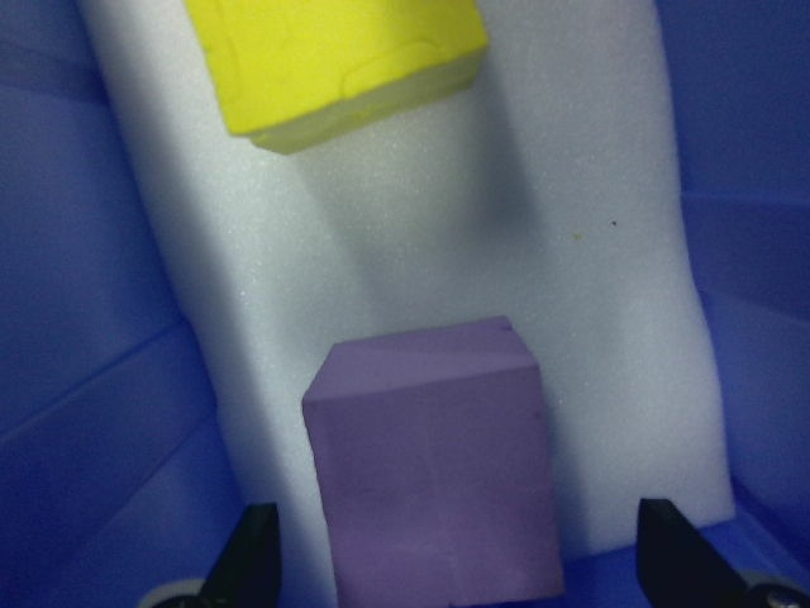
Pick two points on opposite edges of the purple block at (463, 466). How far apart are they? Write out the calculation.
Physical span ~ 5.9 cm
Edge pixels: (319, 487), (550, 454)
Span in the image = sqrt((550 - 319)**2 + (487 - 454)**2) = 233 px
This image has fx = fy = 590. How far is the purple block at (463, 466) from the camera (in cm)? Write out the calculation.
Depth = focal length * physical span / span in the image = 590 * 5.9 / 233 = 14.9 cm
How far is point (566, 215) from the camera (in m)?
0.20
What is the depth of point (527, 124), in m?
0.19
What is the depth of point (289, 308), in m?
0.20
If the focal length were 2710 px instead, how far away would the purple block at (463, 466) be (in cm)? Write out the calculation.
Depth = focal length * physical span / span in the image = 2710 * 5.9 / 233 = 68.6 cm
